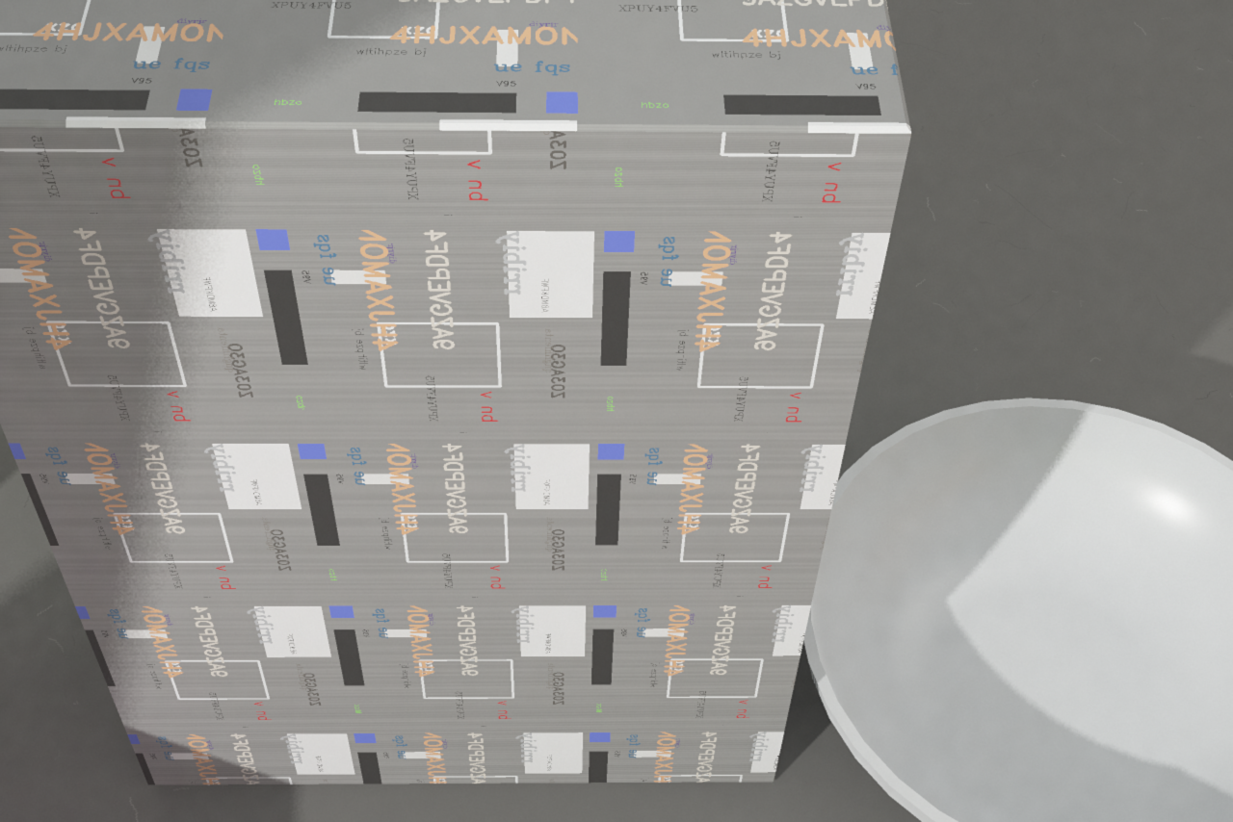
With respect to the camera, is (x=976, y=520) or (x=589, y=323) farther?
(x=976, y=520)

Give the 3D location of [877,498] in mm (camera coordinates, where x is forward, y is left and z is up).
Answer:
(474, -73, -24)

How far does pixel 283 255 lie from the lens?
0.29m

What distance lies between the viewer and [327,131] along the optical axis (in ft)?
0.88

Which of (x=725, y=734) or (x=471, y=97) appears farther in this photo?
(x=725, y=734)

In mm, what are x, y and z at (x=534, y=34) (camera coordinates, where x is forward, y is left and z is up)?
(283, 14, 63)

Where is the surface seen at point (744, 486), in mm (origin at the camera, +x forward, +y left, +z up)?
(344, -26, -15)

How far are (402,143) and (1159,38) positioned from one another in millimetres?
456

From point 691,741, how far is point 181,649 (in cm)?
12.8

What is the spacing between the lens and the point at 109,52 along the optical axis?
277mm

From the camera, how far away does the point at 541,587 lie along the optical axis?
37.1 centimetres

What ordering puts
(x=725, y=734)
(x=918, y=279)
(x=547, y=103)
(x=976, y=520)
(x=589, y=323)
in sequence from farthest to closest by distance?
(x=918, y=279) > (x=976, y=520) > (x=725, y=734) > (x=589, y=323) > (x=547, y=103)

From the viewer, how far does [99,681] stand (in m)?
0.46

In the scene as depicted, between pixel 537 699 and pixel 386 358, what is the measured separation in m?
0.13

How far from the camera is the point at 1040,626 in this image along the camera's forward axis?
0.47m

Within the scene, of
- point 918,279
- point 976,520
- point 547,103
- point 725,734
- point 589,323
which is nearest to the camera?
point 547,103

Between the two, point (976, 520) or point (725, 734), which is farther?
point (976, 520)

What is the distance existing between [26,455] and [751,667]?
0.557 feet

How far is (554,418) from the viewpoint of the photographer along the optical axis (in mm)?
325

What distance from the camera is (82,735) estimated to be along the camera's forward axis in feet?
1.48

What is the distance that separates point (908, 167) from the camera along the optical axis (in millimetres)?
596

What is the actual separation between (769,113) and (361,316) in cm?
8.2

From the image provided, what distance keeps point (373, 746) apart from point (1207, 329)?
0.994 ft
